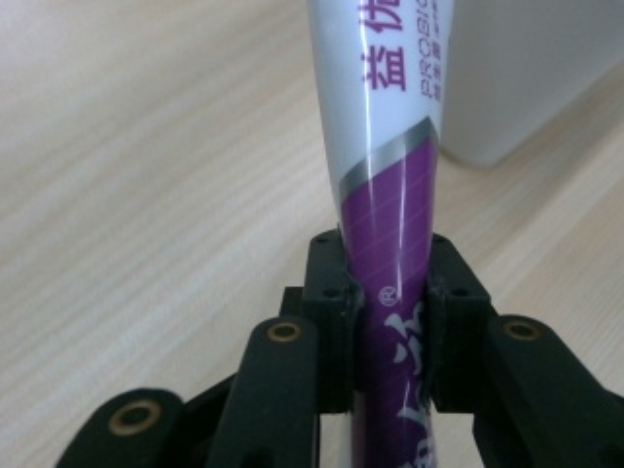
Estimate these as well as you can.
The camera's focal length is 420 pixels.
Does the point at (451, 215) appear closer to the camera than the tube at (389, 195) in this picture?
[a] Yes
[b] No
[b] No
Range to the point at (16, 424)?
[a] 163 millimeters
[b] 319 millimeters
[a] 163 millimeters
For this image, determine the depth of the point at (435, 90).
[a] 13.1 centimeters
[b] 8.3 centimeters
[b] 8.3 centimeters
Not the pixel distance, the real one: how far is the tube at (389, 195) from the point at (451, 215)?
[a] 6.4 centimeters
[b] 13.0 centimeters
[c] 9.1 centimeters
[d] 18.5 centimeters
[b] 13.0 centimeters
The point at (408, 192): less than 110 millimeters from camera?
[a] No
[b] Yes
[b] Yes
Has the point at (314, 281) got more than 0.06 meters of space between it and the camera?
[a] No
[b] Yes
[b] Yes
